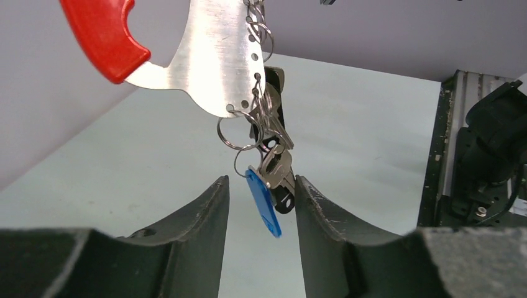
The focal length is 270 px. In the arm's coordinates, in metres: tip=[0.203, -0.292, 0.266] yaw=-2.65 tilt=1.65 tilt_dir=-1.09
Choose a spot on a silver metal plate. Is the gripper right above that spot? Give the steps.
Silver metal plate: at (216, 62)
Spot straight below the gripper: (265, 200)
Error right in the image ≈ -0.016 m
Error up in the image ≈ 0.031 m
Image right, in the arm's axes = (cos(yaw), sin(yaw)) = (cos(-2.65), sin(-2.65)) = (-0.882, -0.472)
Image up, in the arm's axes = (-sin(yaw), cos(yaw)) = (0.472, -0.882)
Move = error right × image right + error up × image up = -0.016 × (-0.882, -0.472) + 0.031 × (0.472, -0.882) = (0.029, -0.020) m
Goal = tip + move = (0.203, -0.292) + (0.029, -0.020) = (0.232, -0.312) m
Length of the move = √(0.029² + (-0.020)²) = 0.035 m
Lined up (within 0.02 m)? 0.035 ≥ 0.02, so no
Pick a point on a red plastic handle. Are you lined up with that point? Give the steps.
Red plastic handle: at (96, 17)
Spot straight below the gripper: (265, 200)
Error right in the image ≈ -0.053 m
Error up in the image ≈ 0.014 m
Image right, in the arm's axes = (cos(yaw), sin(yaw)) = (cos(-2.65), sin(-2.65)) = (-0.882, -0.472)
Image up, in the arm's axes = (-sin(yaw), cos(yaw)) = (0.472, -0.882)
Move = error right × image right + error up × image up = -0.053 × (-0.882, -0.472) + 0.014 × (0.472, -0.882) = (0.053, 0.013) m
Goal = tip + move = (0.203, -0.292) + (0.053, 0.013) = (0.256, -0.279) m
Length of the move = √(0.053² + 0.013²) = 0.055 m
Lined up (within 0.02 m)? 0.055 ≥ 0.02, so no
